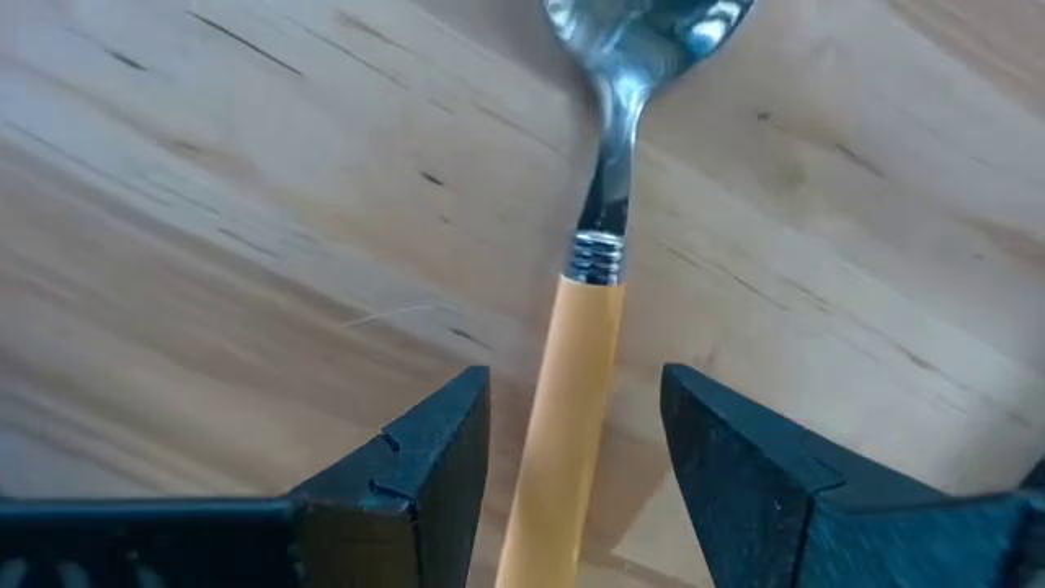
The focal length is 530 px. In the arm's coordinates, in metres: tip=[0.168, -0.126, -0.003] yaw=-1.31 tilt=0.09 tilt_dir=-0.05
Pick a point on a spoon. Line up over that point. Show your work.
Spoon: pixel (588, 245)
Going straight down, the gripper lands at: (582, 382)
Gap right in the picture ~ 0.000 m
Gap up in the picture ~ 0.029 m
Picture right, in the arm's axes = (cos(yaw), sin(yaw)) = (cos(-1.31), sin(-1.31)) = (0.258, -0.966)
Picture up, in the arm's axes = (-sin(yaw), cos(yaw)) = (0.966, 0.258)
Move = gap right * picture right + gap up * picture up = 0.000 * (0.258, -0.966) + 0.029 * (0.966, 0.258) = (0.028, 0.007) m
Target = tip + move = (0.168, -0.126) + (0.028, 0.007) = (0.196, -0.119) m
Length of the move = sqrt(0.028**2 + 0.007**2) = 0.029 m
Lined up to begin with (within 0.02 m)? 0.029 >= 0.02, so no
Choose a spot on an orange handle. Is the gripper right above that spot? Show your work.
Orange handle: pixel (564, 425)
Going straight down, the gripper lands at: (582, 382)
Gap right in the picture ~ -0.004 m
Gap up in the picture ~ -0.009 m
Picture right, in the arm's axes = (cos(yaw), sin(yaw)) = (cos(-1.31), sin(-1.31)) = (0.258, -0.966)
Picture up, in the arm's axes = (-sin(yaw), cos(yaw)) = (0.966, 0.258)
Move = gap right * picture right + gap up * picture up = -0.004 * (0.258, -0.966) + (-0.009) * (0.966, 0.258) = (-0.010, 0.002) m
Target = tip + move = (0.168, -0.126) + (-0.010, 0.002) = (0.158, -0.124) m
Length of the move = sqrt((-0.010)**2 + 0.002**2) = 0.010 m
Lined up (within 0.02 m)? 0.010 < 0.02, so yes
